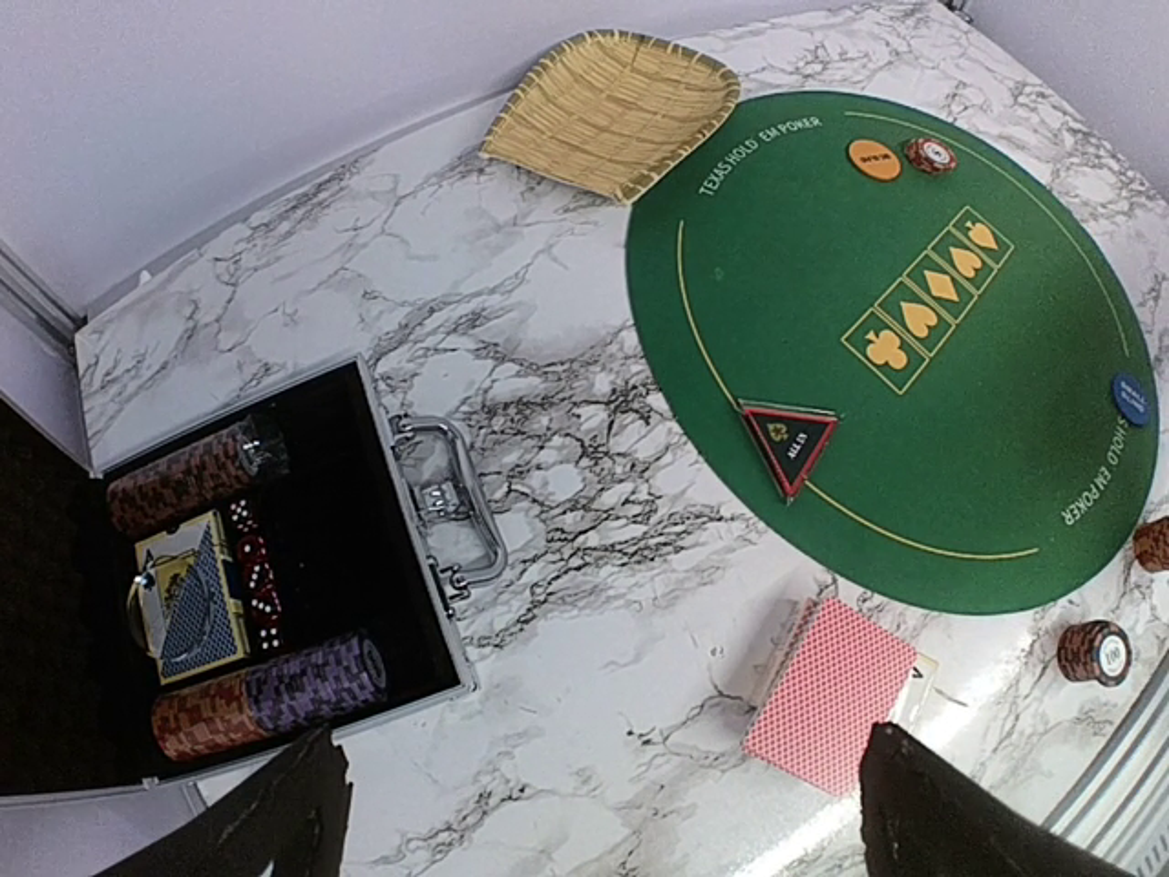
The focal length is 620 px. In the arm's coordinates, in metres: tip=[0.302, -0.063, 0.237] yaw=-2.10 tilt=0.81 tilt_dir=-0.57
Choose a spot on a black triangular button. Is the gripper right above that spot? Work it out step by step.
Black triangular button: pixel (789, 437)
Where the gripper would land: (590, 712)
Gap right in the image ≈ 0.123 m
Gap up in the image ≈ 0.154 m
Image right, in the arm's axes = (cos(yaw), sin(yaw)) = (cos(-2.10), sin(-2.10)) = (-0.505, -0.863)
Image up, in the arm's axes = (-sin(yaw), cos(yaw)) = (0.863, -0.505)
Move = gap right × image right + gap up × image up = 0.123 × (-0.505, -0.863) + 0.154 × (0.863, -0.505) = (0.071, -0.184) m
New position = tip + move = (0.302, -0.063) + (0.071, -0.184) = (0.373, -0.247) m
Length of the move = √(0.071² + (-0.184)²) = 0.197 m
Lined up (within 0.02 m)? 0.197 ≥ 0.02, so no
